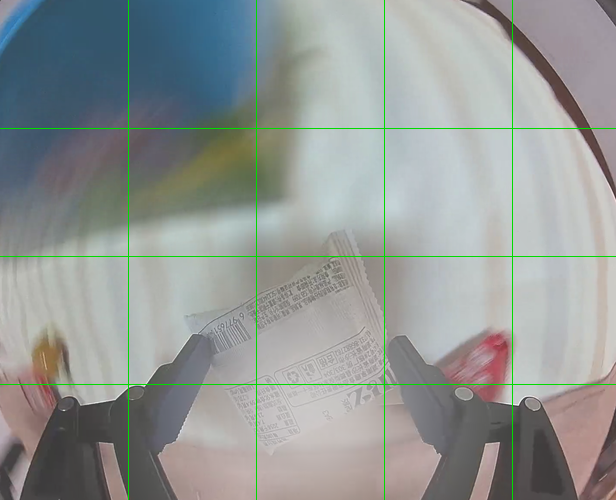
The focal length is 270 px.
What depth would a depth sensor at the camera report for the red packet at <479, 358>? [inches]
Approximately 3.7 in
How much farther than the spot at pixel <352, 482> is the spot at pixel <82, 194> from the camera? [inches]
Approximately 0.9 in
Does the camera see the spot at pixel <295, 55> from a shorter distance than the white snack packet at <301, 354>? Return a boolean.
False
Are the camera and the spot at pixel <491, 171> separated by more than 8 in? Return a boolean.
False
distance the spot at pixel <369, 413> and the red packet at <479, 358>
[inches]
Approximately 2.4 in
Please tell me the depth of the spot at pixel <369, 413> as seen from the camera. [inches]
Approximately 4.4 in
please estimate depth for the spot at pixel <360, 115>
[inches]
Approximately 4.7 in
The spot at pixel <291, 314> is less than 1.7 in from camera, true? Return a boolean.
False
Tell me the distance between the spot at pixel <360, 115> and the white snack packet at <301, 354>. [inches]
Approximately 4.5 in
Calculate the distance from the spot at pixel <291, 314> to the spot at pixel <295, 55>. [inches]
Approximately 5.6 in
